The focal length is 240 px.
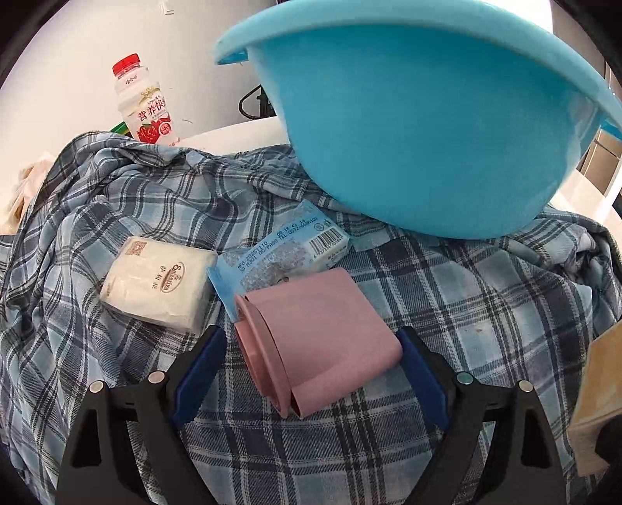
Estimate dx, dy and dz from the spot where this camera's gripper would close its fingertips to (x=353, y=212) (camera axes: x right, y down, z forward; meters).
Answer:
(0.028, -0.067, 0.017)

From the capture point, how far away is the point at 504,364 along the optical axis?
0.276 feet

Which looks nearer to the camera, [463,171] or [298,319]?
[463,171]

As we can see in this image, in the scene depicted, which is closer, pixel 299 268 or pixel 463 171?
pixel 463 171

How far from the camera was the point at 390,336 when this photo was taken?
0.326 ft

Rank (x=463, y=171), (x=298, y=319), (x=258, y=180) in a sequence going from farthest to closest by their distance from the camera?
(x=258, y=180) → (x=298, y=319) → (x=463, y=171)

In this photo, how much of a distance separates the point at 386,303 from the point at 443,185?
0.219 ft

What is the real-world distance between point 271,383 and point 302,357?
0.056 feet

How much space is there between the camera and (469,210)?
0.089 m

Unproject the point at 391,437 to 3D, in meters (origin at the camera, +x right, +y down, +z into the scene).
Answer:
(0.038, 0.082, 0.085)

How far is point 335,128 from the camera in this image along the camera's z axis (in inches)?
3.32

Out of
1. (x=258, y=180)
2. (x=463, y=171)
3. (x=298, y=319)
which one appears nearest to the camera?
(x=463, y=171)

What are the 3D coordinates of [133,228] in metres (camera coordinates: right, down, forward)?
(-0.143, -0.028, 0.154)

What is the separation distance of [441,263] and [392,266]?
29 millimetres

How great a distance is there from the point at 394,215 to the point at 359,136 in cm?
4.7

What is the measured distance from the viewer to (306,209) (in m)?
0.130

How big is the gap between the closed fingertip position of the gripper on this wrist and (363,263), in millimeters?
47

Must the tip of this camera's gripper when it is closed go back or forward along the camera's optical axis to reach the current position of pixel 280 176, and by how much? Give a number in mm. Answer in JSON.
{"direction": "forward", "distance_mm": 42}

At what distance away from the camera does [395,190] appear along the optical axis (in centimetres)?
9.9

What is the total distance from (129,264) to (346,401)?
0.503 feet

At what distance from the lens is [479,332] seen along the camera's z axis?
0.321 feet

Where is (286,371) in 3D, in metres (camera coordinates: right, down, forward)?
(-0.009, 0.042, 0.085)

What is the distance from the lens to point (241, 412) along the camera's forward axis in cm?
10.5

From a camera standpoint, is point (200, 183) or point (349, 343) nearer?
point (349, 343)

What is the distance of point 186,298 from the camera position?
0.401 ft

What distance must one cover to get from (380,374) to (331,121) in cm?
10.8

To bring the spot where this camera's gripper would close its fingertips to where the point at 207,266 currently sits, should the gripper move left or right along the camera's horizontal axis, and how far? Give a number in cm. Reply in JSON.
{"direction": "left", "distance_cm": 6.1}
